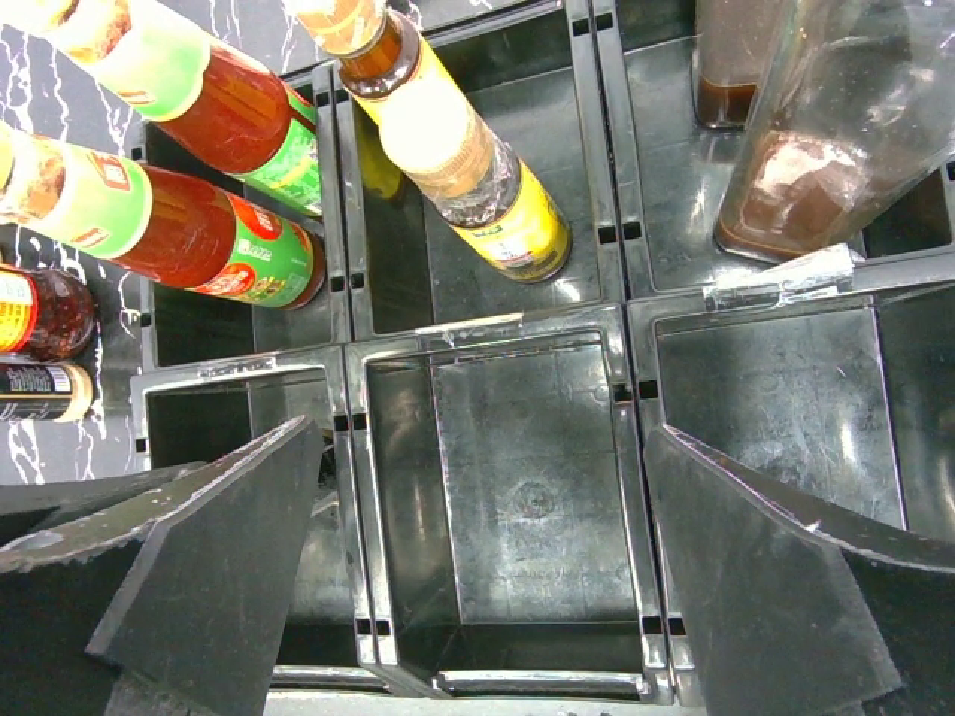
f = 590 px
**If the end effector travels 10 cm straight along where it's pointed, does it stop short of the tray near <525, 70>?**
Yes

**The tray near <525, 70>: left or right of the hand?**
Right

